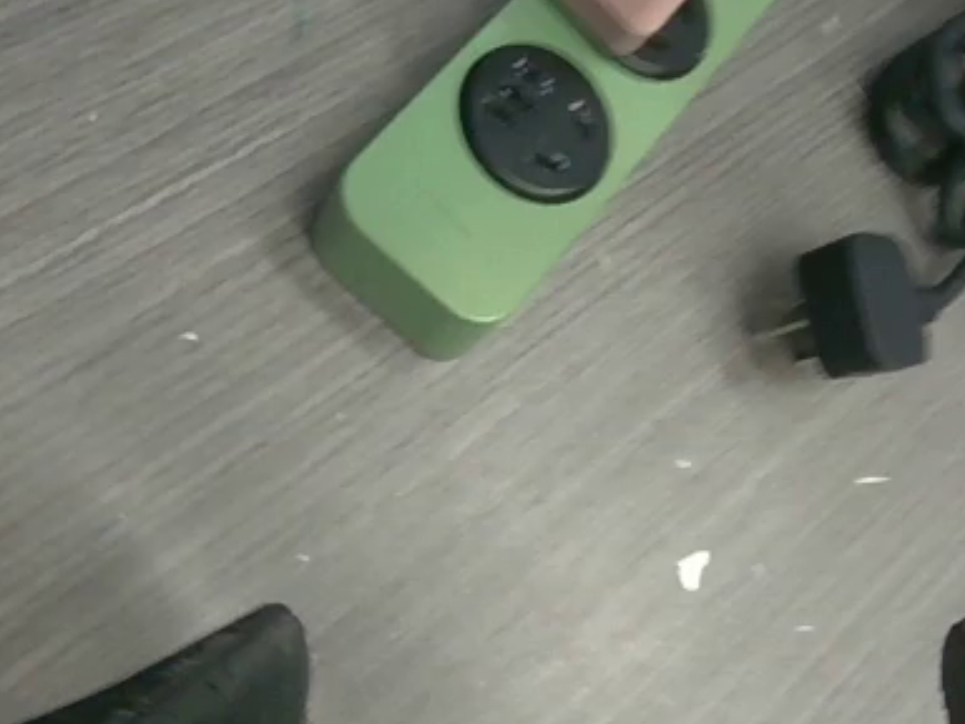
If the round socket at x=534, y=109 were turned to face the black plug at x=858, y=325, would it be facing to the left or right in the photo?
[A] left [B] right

B

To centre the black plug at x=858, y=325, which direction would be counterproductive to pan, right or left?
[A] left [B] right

A

